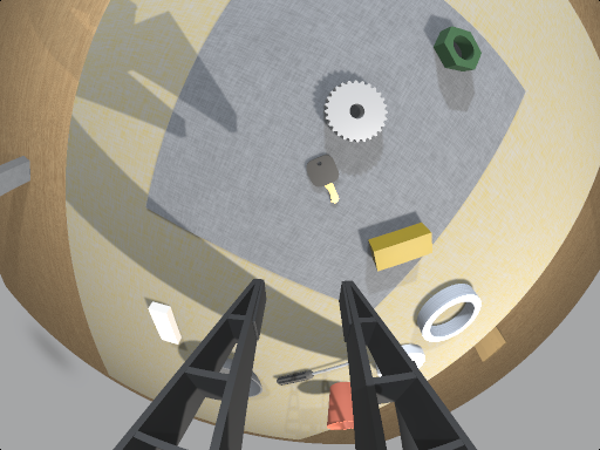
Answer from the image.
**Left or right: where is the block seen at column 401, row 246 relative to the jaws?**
right

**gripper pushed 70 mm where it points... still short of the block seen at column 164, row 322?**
Yes.

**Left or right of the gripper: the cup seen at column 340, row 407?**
right

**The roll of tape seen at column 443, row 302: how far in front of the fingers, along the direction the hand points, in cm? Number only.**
9.8

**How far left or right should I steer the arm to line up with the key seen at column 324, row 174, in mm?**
right by 17

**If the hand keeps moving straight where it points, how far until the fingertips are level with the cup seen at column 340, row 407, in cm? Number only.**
5.5

